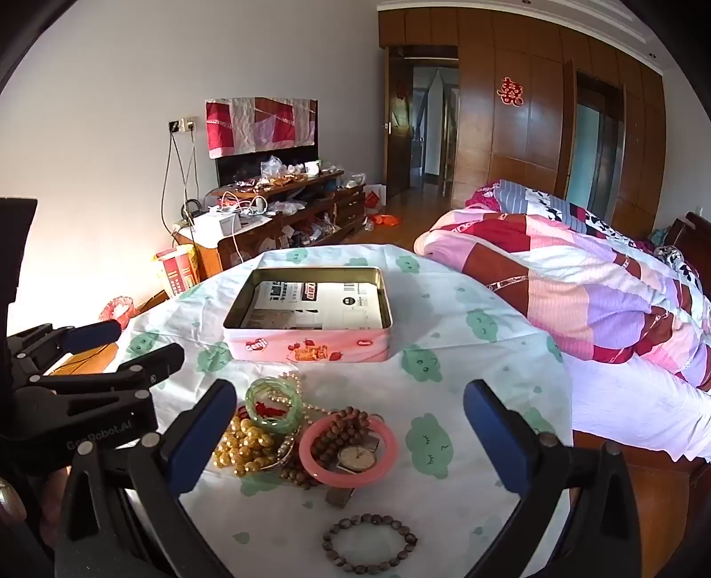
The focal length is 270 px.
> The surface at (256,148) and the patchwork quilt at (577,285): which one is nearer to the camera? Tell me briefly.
Should be the patchwork quilt at (577,285).
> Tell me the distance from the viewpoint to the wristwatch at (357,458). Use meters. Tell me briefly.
Approximately 0.2 meters.
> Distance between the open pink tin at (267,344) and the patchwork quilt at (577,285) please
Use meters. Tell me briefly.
Somewhere around 0.7 meters.
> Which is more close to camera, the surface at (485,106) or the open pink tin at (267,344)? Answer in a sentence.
I'd say the open pink tin at (267,344).
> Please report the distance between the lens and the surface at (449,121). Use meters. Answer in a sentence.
It's roughly 3.6 meters from the lens.
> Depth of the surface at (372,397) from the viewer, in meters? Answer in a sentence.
It's roughly 0.3 meters from the lens.
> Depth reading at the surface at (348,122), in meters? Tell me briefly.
Approximately 2.2 meters.
